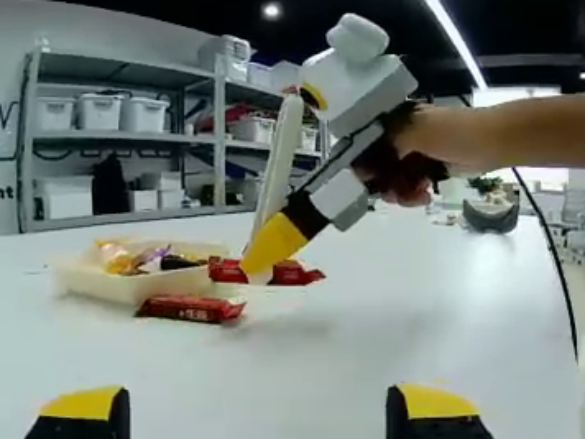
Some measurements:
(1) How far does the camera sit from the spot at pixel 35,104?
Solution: Approximately 1658 mm.
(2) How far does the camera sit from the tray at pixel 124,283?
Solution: Approximately 278 mm.
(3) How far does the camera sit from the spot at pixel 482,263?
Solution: Approximately 494 mm.
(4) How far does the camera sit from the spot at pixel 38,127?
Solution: Approximately 1696 mm.
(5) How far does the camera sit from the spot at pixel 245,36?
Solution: Approximately 3631 mm.
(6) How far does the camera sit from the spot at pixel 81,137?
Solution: Approximately 1836 mm.
